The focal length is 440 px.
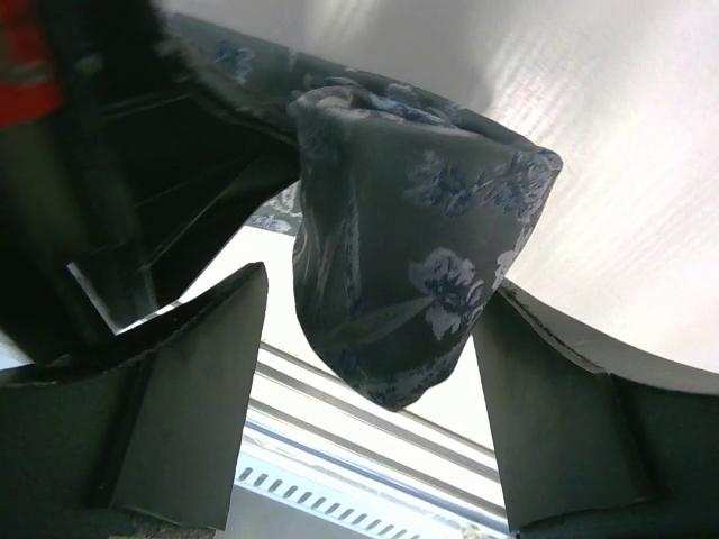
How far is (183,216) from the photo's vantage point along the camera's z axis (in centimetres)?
11.8

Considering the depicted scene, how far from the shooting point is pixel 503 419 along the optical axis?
0.115 meters

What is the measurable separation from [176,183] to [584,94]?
14.7cm

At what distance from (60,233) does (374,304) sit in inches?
2.46

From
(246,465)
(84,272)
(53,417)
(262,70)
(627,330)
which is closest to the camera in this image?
(53,417)

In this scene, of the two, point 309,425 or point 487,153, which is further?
point 309,425

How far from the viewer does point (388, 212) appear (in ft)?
0.322

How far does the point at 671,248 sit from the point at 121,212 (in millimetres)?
210

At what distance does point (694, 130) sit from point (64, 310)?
212 millimetres

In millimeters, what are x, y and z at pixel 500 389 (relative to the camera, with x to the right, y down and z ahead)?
(38, 36, 117)

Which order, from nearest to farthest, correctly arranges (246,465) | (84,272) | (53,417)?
(53,417), (84,272), (246,465)

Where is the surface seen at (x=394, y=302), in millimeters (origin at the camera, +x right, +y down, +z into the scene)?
(8, 10, 99)

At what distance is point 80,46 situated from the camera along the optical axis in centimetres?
6.1

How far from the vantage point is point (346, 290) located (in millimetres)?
102

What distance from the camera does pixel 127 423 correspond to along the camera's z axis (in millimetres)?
71

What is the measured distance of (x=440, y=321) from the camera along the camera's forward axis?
0.098 m

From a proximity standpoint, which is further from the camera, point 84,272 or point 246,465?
point 246,465

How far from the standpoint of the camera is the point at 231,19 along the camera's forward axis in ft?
0.518

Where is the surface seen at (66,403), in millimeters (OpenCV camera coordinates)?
(-40, 20, 58)

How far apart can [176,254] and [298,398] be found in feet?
0.441

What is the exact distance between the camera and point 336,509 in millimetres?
281

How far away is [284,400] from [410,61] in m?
0.180
